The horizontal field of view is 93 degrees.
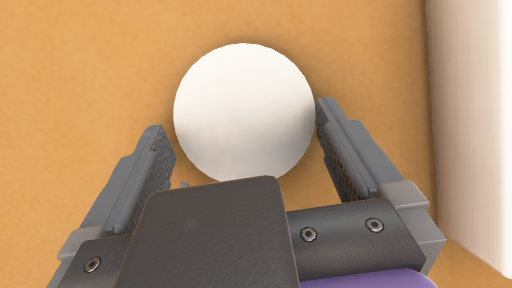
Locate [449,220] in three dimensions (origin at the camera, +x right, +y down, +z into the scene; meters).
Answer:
(0.139, 0.055, 0.177)

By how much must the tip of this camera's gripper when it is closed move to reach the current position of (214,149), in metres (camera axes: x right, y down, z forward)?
(-0.017, 0.013, -0.002)

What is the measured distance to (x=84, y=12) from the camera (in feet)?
0.536

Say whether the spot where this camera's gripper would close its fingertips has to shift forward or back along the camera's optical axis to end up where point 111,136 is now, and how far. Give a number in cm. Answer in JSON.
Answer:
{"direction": "forward", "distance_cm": 2.0}

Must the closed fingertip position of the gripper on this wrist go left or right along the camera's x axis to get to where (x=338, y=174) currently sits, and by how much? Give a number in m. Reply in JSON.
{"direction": "right", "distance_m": 0.051}

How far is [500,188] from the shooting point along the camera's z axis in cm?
13.4

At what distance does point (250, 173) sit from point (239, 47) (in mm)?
79

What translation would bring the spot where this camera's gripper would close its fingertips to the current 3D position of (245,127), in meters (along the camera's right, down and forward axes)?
(0.002, -0.001, -0.005)

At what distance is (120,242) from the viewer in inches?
2.91

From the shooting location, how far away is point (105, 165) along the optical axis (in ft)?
0.596

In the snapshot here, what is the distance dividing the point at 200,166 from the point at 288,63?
8.5 cm

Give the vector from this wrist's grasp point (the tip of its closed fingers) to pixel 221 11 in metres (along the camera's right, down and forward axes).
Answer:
(-0.014, -0.080, 0.007)

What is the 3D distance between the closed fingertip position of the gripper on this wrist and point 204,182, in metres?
0.056

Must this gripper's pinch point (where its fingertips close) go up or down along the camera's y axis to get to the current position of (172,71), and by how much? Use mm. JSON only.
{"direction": "up", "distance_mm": 41}

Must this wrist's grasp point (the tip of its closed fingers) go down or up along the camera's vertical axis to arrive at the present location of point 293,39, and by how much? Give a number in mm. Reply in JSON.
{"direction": "up", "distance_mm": 63}

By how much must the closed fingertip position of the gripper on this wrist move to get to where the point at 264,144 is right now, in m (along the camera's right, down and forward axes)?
(0.014, 0.009, -0.003)

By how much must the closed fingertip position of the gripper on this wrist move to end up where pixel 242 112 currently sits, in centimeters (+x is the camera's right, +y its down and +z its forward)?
(0.1, -1.0, -0.7)

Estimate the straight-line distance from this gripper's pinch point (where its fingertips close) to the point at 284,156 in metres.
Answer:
0.032

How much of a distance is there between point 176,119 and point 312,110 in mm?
86

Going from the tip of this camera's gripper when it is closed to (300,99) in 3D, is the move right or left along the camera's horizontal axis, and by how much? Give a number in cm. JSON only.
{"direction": "right", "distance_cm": 3.7}
